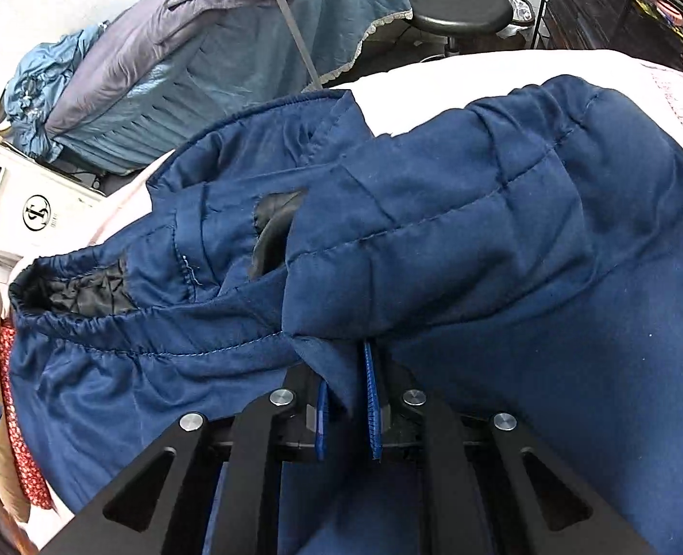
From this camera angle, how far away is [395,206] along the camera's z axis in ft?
0.343

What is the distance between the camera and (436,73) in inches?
7.03

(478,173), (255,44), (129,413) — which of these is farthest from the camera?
(255,44)

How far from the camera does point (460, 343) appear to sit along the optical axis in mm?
110

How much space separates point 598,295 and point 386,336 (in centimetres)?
10.0

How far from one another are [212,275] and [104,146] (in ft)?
4.653

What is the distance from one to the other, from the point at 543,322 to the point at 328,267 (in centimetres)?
9.3

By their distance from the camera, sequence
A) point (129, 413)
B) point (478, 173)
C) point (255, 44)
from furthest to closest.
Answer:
point (255, 44), point (129, 413), point (478, 173)

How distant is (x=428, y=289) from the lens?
103mm

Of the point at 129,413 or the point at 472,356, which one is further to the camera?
the point at 129,413

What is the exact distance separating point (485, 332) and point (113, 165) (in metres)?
1.655

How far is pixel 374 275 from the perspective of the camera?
10.2 centimetres

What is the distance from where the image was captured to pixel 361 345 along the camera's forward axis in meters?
0.106

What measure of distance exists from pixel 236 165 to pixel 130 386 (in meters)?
0.170

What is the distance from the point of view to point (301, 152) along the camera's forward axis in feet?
0.569

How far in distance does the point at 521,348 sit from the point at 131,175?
1603 mm

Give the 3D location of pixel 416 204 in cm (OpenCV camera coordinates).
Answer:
(2.7, -2.6, 10.3)

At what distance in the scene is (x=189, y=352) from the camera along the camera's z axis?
0.148m

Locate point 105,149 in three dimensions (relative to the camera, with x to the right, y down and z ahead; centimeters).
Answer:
(-110.6, -57.9, 95.8)

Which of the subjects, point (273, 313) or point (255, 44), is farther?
point (255, 44)

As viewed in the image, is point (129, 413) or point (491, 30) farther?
point (491, 30)

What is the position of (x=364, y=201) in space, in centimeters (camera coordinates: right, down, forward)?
(0.8, -2.8, 10.8)

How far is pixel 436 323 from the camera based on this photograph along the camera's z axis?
0.112m
